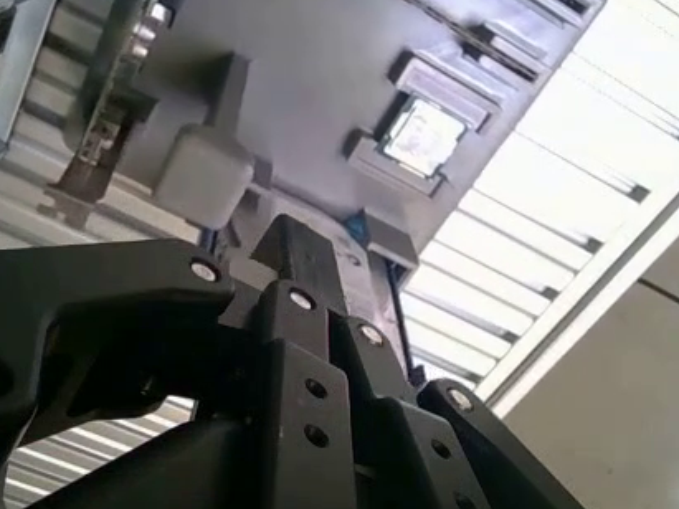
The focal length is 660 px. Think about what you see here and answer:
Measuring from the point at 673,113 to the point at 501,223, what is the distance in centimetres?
10.7

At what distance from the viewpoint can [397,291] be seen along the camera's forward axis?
1.155ft

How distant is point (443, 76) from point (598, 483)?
156.2 cm

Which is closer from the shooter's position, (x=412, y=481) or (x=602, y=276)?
(x=412, y=481)

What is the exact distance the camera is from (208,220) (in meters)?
0.229

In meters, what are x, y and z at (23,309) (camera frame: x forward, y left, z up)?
(0.078, 0.039, -0.007)

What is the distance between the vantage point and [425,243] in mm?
398

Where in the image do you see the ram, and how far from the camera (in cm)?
(136,30), 25.9 cm

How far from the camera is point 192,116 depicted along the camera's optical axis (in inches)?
13.71

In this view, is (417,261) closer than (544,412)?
Yes

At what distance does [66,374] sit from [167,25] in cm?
20.8

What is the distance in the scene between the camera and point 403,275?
1.196 ft

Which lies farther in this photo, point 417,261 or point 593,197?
point 593,197

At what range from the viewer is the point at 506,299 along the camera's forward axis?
434 mm

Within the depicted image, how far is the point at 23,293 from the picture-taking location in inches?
3.17

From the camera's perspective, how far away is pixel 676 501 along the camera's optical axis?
1.703m

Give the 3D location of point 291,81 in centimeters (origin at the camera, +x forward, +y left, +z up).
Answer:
(34.3, 2.5, 9.0)

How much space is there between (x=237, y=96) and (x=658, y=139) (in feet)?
0.804
